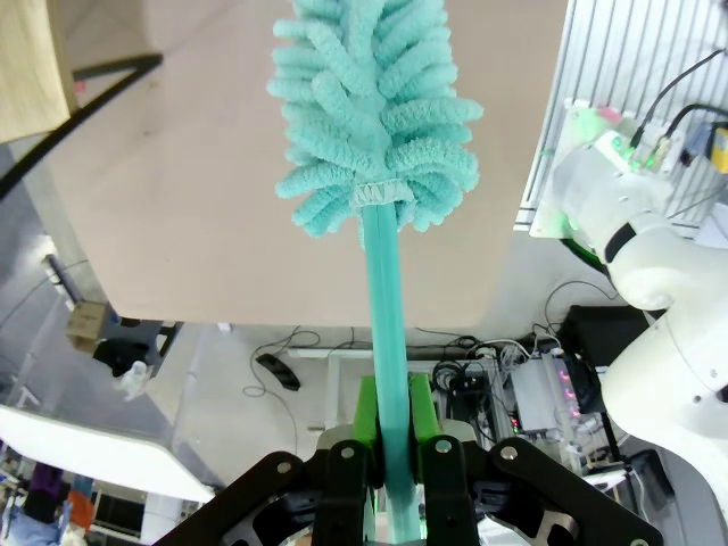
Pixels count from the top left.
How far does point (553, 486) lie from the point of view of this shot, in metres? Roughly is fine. Maybe 0.08 m.
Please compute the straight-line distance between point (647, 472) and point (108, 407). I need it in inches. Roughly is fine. Around 162 in.
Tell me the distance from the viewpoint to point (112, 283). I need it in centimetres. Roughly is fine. Point (112, 283) sits about 56 cm away.
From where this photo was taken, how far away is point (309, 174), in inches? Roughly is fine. I'd say 4 in.
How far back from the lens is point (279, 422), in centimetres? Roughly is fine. Roughly 281 cm.
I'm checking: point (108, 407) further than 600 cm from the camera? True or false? false
